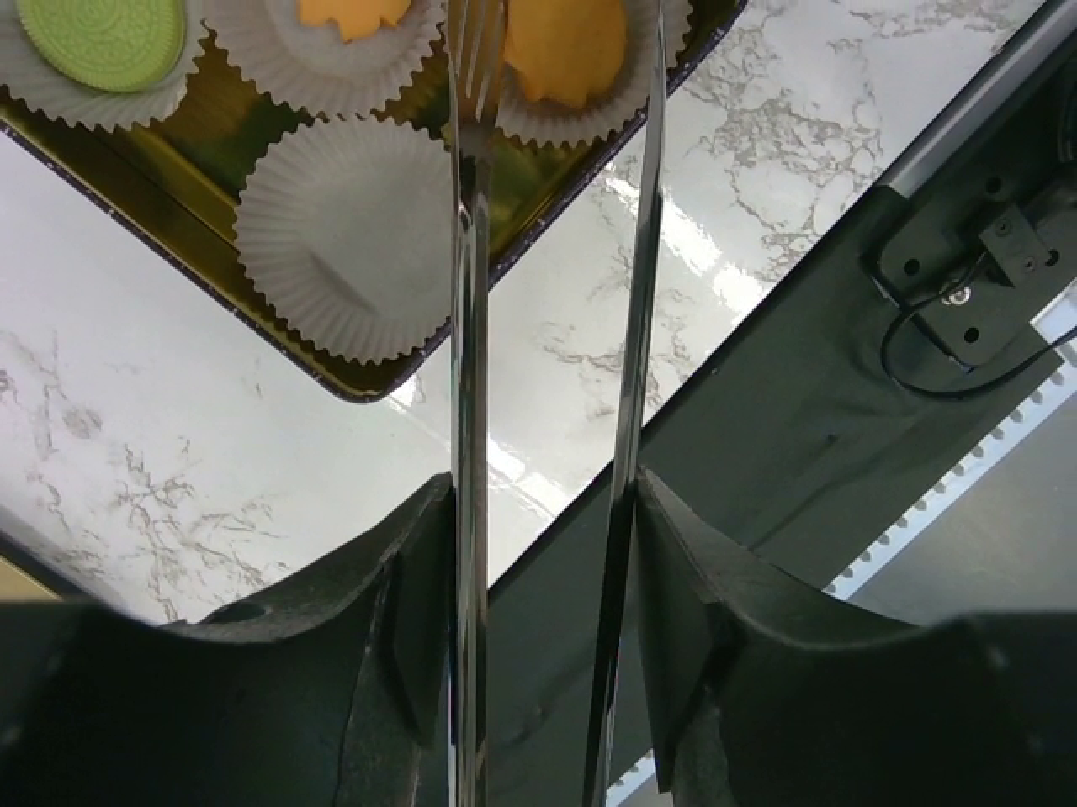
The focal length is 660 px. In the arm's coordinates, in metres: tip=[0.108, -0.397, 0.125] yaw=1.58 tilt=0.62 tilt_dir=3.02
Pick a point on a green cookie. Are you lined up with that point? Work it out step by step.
Green cookie: pixel (118, 46)
Where the gripper would land if lowered straight down: (517, 378)
Error right in the image ≈ -0.120 m
Error up in the image ≈ 0.111 m
Image right, in the arm's axes = (cos(yaw), sin(yaw)) = (cos(1.58), sin(1.58)) = (-0.009, 1.000)
Image up, in the arm's axes = (-sin(yaw), cos(yaw)) = (-1.000, -0.009)
Move = error right * image right + error up * image up = -0.120 * (-0.009, 1.000) + 0.111 * (-1.000, -0.009) = (-0.110, -0.121) m
New position = tip + move = (0.108, -0.397) + (-0.110, -0.121) = (-0.002, -0.518) m
Length of the move = sqrt((-0.110)^2 + (-0.121)^2) = 0.164 m
Lined up (within 0.02 m)? 0.164 >= 0.02, so no
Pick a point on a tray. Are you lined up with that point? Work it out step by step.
Tray: pixel (170, 177)
Where the gripper would land if lowered straight down: (517, 378)
Error right in the image ≈ -0.110 m
Error up in the image ≈ 0.074 m
Image right, in the arm's axes = (cos(yaw), sin(yaw)) = (cos(1.58), sin(1.58)) = (-0.009, 1.000)
Image up, in the arm's axes = (-sin(yaw), cos(yaw)) = (-1.000, -0.009)
Move = error right * image right + error up * image up = -0.110 * (-0.009, 1.000) + 0.074 * (-1.000, -0.009) = (-0.073, -0.111) m
New position = tip + move = (0.108, -0.397) + (-0.073, -0.111) = (0.035, -0.508) m
Length of the move = sqrt((-0.073)^2 + (-0.111)^2) = 0.133 m
Lined up (within 0.02 m)? 0.133 >= 0.02, so no
